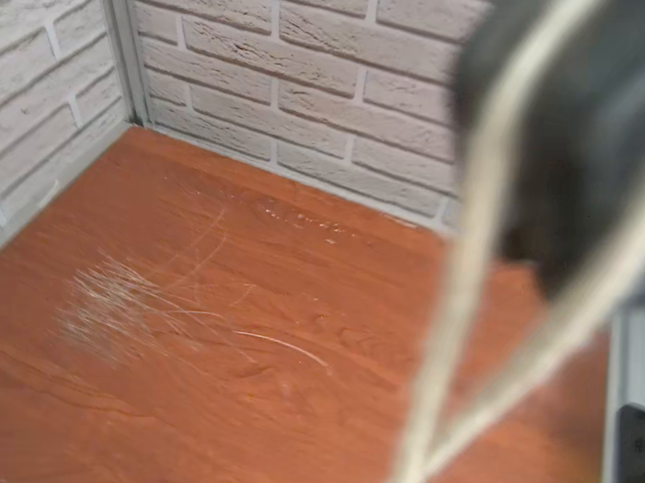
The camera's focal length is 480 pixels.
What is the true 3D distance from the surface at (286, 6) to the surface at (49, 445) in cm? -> Roughly 53.2 cm in a straight line.
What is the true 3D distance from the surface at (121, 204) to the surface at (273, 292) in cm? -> Roughly 24.7 cm in a straight line.
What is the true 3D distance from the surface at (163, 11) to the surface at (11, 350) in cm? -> Roughly 46.2 cm in a straight line.
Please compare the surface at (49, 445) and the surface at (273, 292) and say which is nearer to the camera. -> The surface at (49, 445).
